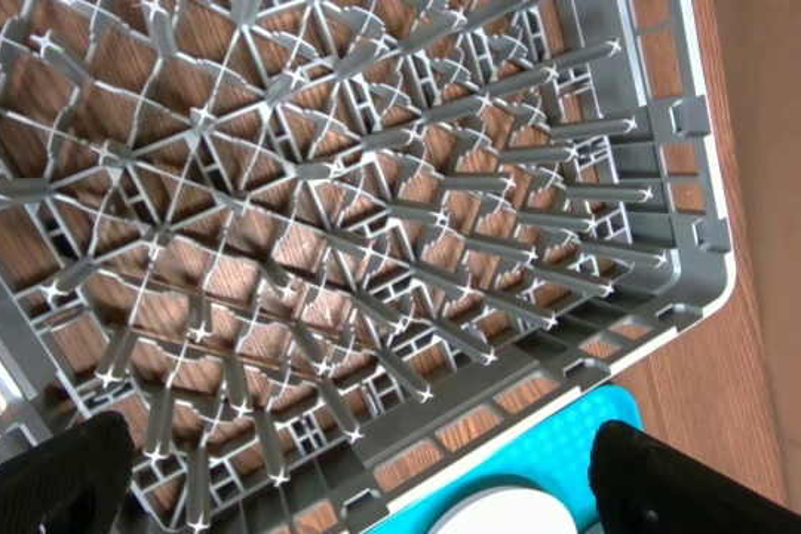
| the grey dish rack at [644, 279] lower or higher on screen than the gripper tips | higher |
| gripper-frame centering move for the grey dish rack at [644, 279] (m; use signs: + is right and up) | (0.252, -0.125) |
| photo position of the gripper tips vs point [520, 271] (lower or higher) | lower |
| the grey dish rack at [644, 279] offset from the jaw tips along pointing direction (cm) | 31.1 |
